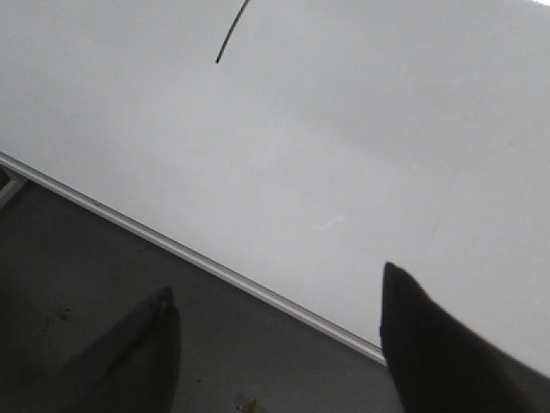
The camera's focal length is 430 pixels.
Depth-wise, of the spot at pixel (x=141, y=7) and the spot at pixel (x=308, y=362), the nearer is the spot at pixel (x=141, y=7).
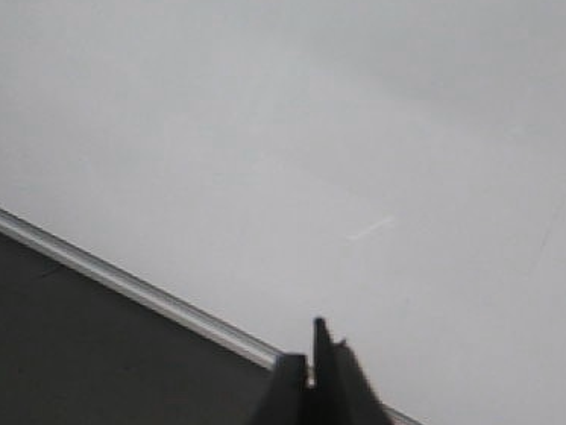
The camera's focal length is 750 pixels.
Depth-wise, of the spot at pixel (x=475, y=170) and the spot at pixel (x=407, y=387), the nearer is the spot at pixel (x=475, y=170).
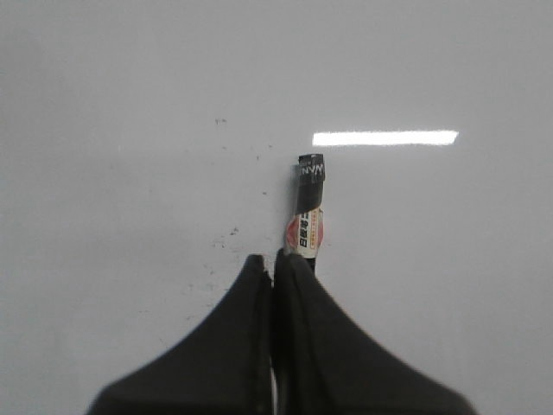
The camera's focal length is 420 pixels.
Depth-wise, of the spot at pixel (x=500, y=299) and the spot at pixel (x=201, y=327), the nearer is the spot at pixel (x=201, y=327).
